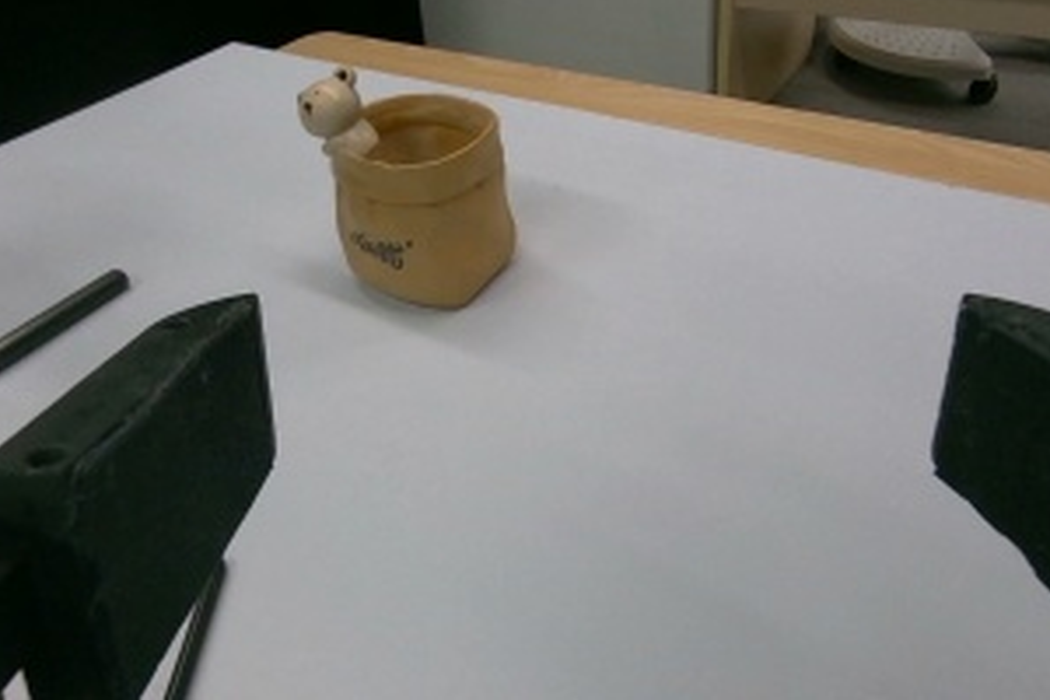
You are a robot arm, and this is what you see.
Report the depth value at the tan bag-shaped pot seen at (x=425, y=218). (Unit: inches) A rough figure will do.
13
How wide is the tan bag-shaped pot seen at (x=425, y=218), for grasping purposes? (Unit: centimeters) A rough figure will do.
8
